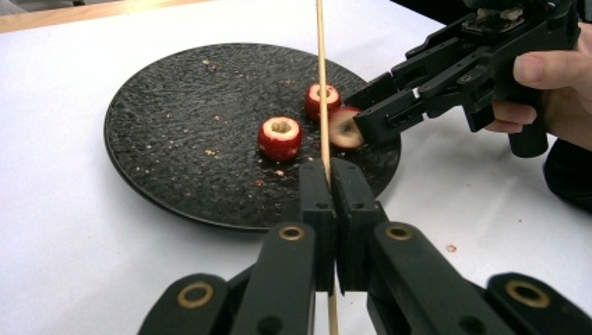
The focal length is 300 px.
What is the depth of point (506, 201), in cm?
22.7
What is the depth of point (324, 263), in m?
0.08
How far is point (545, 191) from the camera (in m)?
0.24
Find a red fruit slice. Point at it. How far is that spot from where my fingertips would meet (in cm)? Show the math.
Where the fingertips would meet: at (322, 187), depth ≈ 11.4 cm
Red fruit slice: at (279, 134), depth ≈ 20.1 cm
Ahead = object depth − fingertip depth = 20.1 − 11.4 = 8.7 cm
Right of the fingertips ≈ -2.0 cm
Down from the fingertips ≈ -2.9 cm
Straight-line distance = √(ahead² + right² + down²) = √(8.7² + (-2.0)² + (-2.9)²) = 9.4 cm
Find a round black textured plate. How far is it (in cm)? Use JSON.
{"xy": [190, 108], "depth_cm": 23.2}
